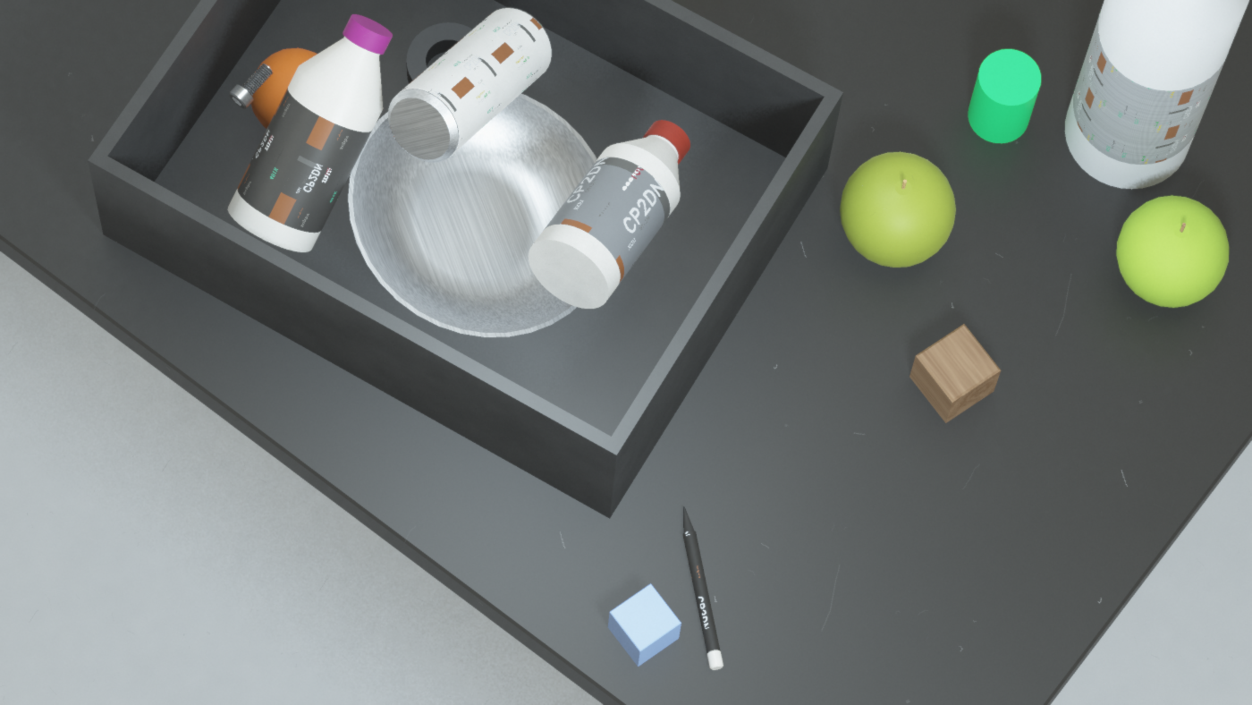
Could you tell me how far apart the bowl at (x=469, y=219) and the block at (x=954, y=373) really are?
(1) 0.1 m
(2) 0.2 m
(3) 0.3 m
3
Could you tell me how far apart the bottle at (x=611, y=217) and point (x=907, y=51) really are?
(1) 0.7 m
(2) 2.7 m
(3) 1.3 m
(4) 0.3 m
4
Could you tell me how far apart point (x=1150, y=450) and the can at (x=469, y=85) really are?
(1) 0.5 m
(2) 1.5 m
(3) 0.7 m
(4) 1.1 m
1
